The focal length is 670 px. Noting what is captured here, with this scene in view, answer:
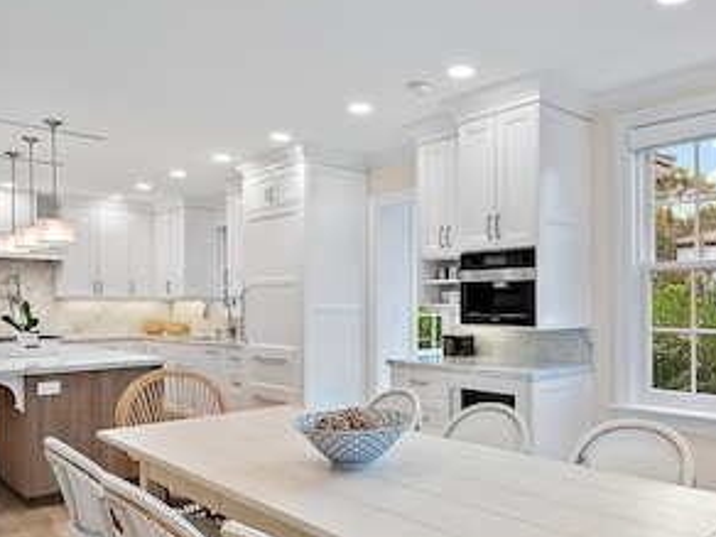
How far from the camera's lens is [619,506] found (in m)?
1.67

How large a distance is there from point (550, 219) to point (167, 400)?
239 centimetres

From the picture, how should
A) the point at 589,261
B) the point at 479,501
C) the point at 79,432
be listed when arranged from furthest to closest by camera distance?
the point at 79,432 > the point at 589,261 > the point at 479,501

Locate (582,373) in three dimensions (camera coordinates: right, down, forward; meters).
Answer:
(1.34, 0.63, 3.82)

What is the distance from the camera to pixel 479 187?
13.2 feet

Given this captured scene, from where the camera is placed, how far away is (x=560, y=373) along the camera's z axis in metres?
3.69

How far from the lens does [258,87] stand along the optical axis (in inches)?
159

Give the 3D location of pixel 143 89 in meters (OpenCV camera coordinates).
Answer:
(-1.21, -1.03, 4.16)

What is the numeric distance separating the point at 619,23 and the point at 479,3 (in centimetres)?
66

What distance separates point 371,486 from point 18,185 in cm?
647

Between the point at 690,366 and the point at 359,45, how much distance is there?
2.44 m

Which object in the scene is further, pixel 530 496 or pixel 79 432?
pixel 79 432

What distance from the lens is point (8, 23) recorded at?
3.24 metres

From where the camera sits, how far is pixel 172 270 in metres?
8.34

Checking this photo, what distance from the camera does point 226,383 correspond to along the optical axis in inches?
269

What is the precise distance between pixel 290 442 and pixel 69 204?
6402 mm

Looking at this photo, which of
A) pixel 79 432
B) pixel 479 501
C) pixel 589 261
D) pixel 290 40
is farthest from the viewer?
pixel 79 432

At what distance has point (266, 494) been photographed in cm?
191

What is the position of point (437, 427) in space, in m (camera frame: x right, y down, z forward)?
(0.52, 1.01, 4.17)

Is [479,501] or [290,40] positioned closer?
[479,501]

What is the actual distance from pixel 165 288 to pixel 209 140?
3.45 m

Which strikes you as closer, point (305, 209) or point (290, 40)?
point (290, 40)

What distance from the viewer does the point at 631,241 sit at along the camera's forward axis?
147 inches
